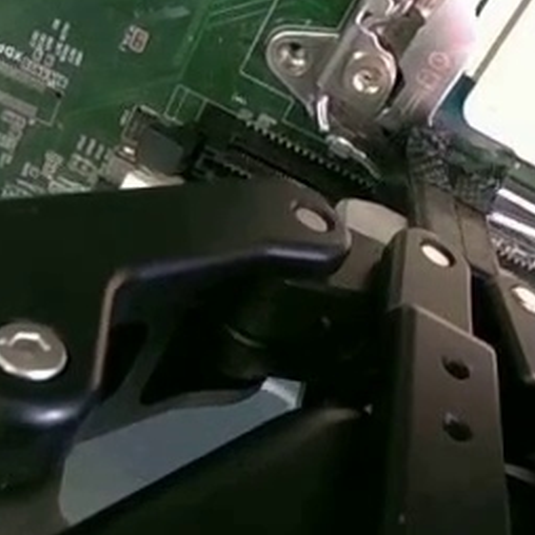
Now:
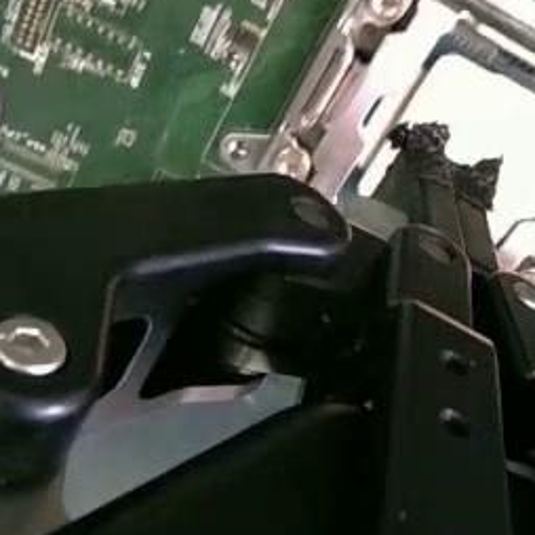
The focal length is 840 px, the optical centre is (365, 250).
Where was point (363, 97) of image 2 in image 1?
out of view
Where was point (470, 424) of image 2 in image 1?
on the gripper
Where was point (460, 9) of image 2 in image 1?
out of view
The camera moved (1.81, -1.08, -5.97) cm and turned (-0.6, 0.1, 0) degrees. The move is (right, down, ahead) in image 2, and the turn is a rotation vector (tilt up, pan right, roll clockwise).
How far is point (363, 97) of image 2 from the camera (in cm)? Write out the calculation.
Match in image 1: out of view, so can't triangulate
Depth ≈ 19.0 cm
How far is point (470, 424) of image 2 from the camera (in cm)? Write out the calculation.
Match in image 1: it moves with the camera, so can't triangulate
Depth ≈ 8.4 cm
